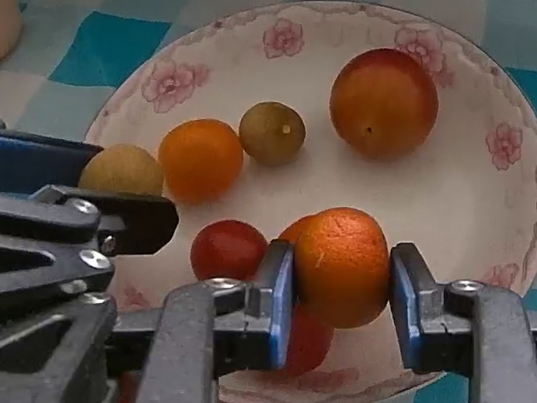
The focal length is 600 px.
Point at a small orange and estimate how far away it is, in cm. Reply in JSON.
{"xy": [198, 156], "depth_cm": 22.1}
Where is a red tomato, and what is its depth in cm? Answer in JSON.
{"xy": [229, 246], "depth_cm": 19.6}
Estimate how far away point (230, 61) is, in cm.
27.0
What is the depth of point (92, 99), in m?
0.288
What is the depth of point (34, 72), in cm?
30.4
